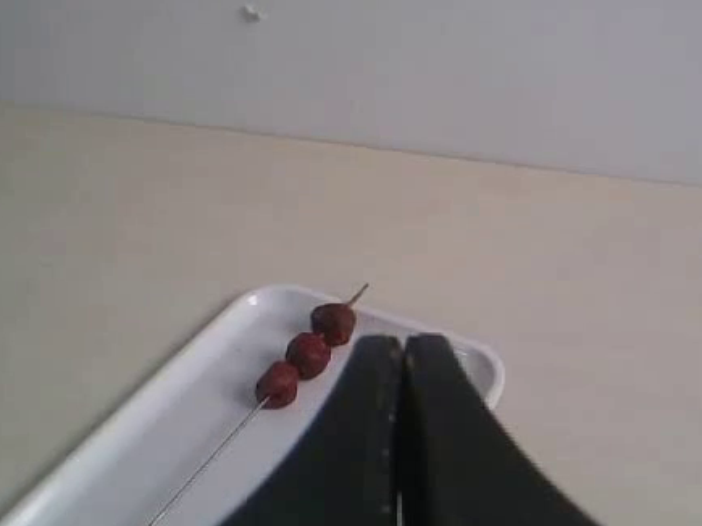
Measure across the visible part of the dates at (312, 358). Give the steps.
Physical size: about 2.6 cm
Edge pixels: (295, 337), (322, 371)
Apparent size = sqrt((322 - 295)^2 + (371 - 337)^2) = 43 px
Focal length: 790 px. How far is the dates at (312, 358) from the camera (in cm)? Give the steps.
Depth = focal length * physical size / apparent size = 790 * 2.6 / 43 = 47.8 cm
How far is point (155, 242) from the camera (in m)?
0.628
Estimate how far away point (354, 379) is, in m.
0.100
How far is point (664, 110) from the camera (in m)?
0.596
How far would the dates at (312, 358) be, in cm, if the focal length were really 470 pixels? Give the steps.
Depth = focal length * physical size / apparent size = 470 * 2.6 / 43 = 28.4 cm
